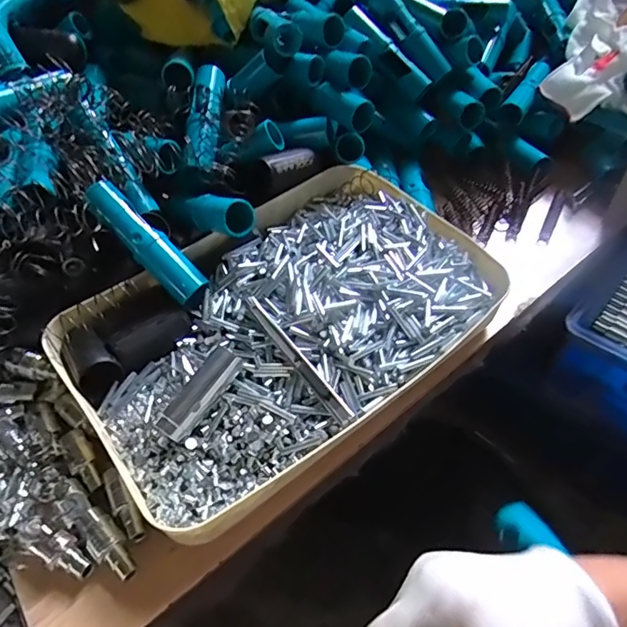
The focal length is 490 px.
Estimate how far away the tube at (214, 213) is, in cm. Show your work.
Edges: (173, 208), (254, 220)
Actual size ~ 7.0 cm
Size in pixels = sqrt((254 - 173)**2 + (220 - 208)**2) = 82 px
Depth = focal length * actual size / size in pixels = 490 * 7.0 / 82 = 41.8 cm
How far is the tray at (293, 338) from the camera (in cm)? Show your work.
Edges: (118, 478), (491, 256)
Actual size ~ 35.2 cm
Size in pixels = sqrt((491 - 118)**2 + (478 - 256)**2) = 434 px
Depth = focal length * actual size / size in pixels = 490 * 35.2 / 434 = 39.7 cm
